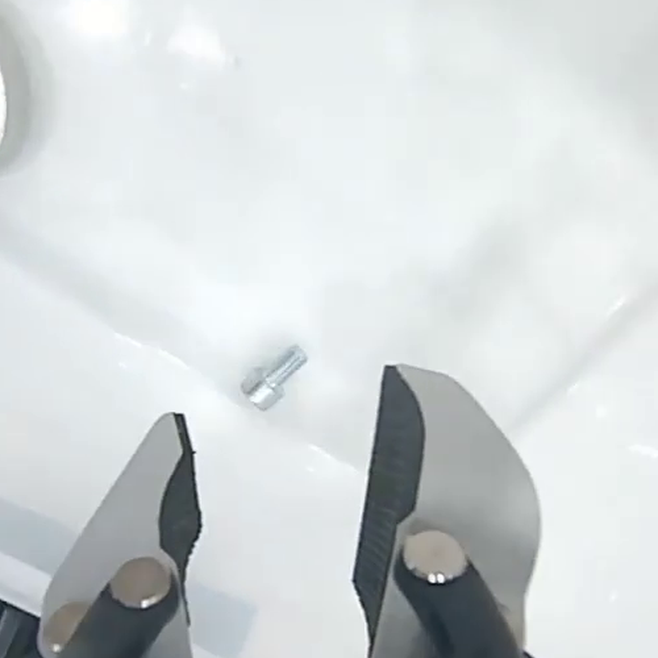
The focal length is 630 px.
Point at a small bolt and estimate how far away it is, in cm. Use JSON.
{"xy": [273, 379], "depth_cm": 21.2}
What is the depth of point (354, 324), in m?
0.200
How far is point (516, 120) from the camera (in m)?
0.163
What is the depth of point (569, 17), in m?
0.149
